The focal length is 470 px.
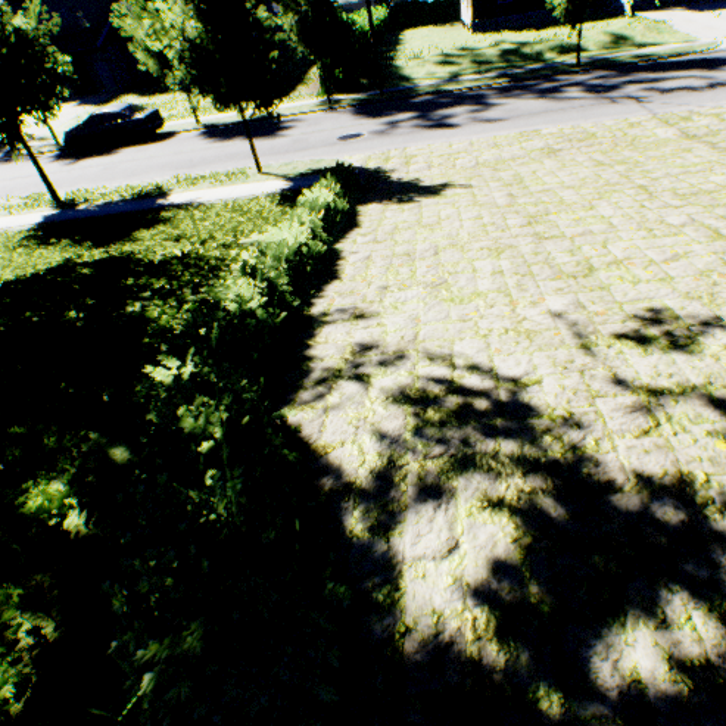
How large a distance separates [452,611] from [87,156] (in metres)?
26.2

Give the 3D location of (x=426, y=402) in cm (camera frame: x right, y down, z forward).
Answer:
(58, 35, 426)

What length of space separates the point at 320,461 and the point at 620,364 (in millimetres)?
2826

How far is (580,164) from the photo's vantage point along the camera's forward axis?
34.4ft

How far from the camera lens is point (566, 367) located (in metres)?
4.30

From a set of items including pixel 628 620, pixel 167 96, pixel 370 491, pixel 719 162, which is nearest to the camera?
pixel 628 620

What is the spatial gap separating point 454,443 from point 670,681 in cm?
188

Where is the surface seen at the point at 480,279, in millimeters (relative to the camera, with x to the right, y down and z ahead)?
(1605, -1142, 6199)

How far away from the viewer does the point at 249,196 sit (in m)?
12.9

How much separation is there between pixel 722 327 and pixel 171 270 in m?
7.70

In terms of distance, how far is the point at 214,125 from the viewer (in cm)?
2327

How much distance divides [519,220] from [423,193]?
10.6 feet

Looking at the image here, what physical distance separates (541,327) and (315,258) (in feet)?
12.2

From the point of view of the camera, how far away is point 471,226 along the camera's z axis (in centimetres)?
807

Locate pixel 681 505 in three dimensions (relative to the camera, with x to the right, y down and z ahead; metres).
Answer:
(2.09, 0.93, 3.03)

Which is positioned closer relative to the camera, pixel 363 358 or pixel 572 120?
pixel 363 358

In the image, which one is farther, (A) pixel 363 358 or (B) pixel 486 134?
(B) pixel 486 134

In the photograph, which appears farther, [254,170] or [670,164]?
[254,170]

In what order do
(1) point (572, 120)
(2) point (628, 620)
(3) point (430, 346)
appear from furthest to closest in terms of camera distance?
(1) point (572, 120) → (3) point (430, 346) → (2) point (628, 620)

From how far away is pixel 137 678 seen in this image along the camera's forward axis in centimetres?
241

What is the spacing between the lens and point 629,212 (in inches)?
288

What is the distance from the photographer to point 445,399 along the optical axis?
424 cm

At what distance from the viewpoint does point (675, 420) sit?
3531 mm
